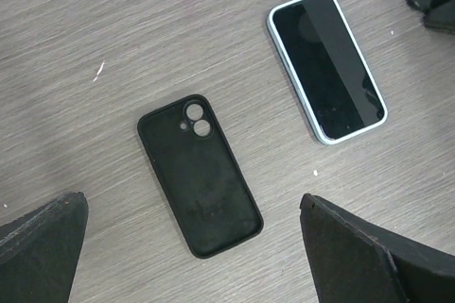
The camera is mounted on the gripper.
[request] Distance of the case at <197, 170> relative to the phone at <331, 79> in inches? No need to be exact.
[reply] 6
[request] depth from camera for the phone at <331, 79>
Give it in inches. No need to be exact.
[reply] 15
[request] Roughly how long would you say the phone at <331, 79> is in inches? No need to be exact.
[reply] 6
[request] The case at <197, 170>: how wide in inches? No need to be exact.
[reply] 3
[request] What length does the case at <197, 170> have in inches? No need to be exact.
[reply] 6
